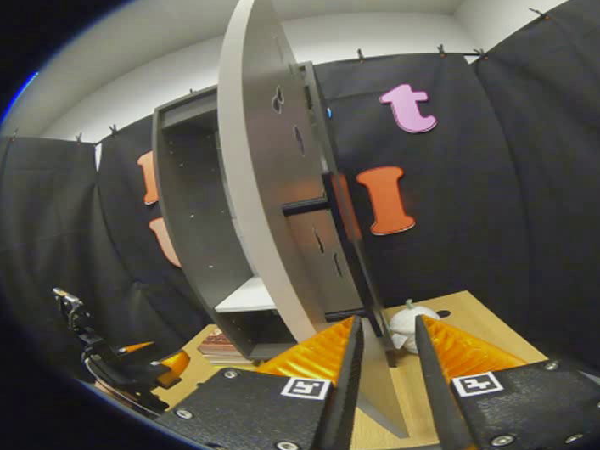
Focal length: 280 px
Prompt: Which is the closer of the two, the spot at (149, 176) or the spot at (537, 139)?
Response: the spot at (537, 139)

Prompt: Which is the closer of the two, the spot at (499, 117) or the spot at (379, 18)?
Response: the spot at (499, 117)

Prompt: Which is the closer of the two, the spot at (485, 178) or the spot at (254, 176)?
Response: the spot at (254, 176)

